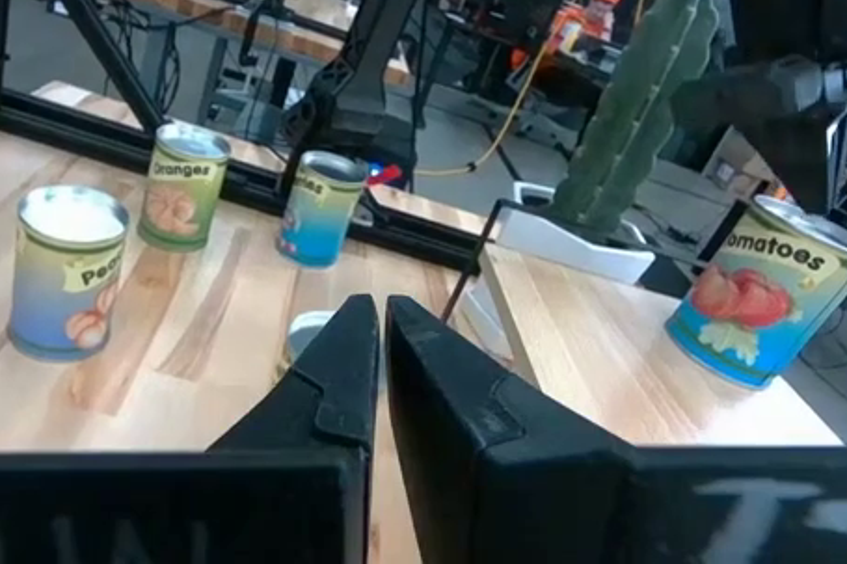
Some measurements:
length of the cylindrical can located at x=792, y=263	4.2 inches.
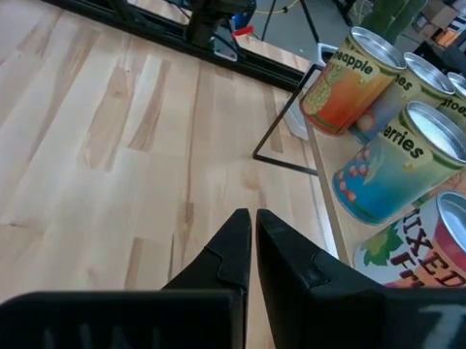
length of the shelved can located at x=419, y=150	4.5 inches.
